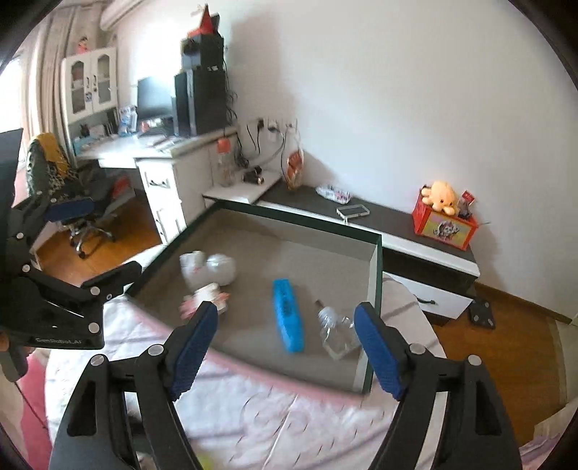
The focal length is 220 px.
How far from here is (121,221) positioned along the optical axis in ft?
5.425

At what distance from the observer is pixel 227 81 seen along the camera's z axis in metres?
1.014

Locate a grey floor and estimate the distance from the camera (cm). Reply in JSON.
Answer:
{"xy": [275, 260], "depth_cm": 33.9}

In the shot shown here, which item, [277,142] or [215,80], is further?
[277,142]

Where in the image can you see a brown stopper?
(319, 305)

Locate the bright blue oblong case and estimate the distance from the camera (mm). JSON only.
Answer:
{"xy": [289, 319], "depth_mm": 244}

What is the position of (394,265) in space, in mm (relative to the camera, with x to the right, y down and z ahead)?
(504, 80, 933)

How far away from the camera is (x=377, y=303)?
229mm

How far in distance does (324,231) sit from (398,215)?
0.938 meters

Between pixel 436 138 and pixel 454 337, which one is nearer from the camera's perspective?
pixel 436 138

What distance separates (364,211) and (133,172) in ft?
7.294

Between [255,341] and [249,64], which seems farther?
[249,64]

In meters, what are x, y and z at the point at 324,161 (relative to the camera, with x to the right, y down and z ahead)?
(0.220, -0.471, 1.143)

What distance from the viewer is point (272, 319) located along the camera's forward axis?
0.262m

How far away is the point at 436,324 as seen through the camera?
1003mm

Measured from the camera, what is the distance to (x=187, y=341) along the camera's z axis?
0.075 metres

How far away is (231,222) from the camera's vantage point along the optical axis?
0.381m

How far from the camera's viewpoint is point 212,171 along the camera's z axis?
3.681 ft

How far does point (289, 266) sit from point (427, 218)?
0.883 metres

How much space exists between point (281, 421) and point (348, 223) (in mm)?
916
